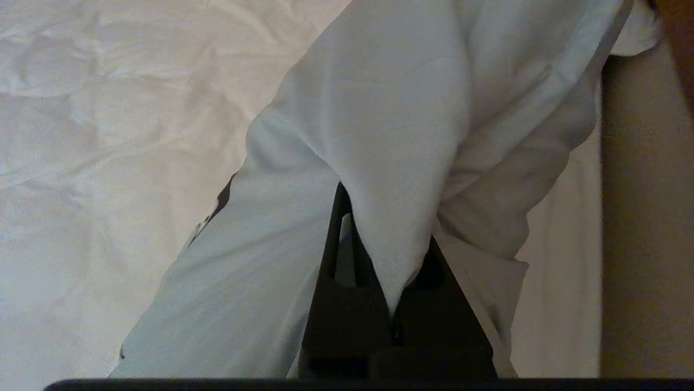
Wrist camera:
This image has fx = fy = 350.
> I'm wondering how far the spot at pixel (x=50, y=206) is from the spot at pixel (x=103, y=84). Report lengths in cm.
around 26.7 centimetres
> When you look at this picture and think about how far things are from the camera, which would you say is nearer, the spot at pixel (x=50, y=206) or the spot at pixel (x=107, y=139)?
the spot at pixel (x=50, y=206)
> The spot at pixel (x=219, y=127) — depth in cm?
around 56.3 centimetres
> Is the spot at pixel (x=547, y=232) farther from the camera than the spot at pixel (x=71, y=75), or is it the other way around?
the spot at pixel (x=71, y=75)
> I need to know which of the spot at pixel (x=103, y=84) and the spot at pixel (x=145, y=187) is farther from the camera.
the spot at pixel (x=103, y=84)
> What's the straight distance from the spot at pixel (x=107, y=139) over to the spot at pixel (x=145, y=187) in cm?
around 12.9 centimetres
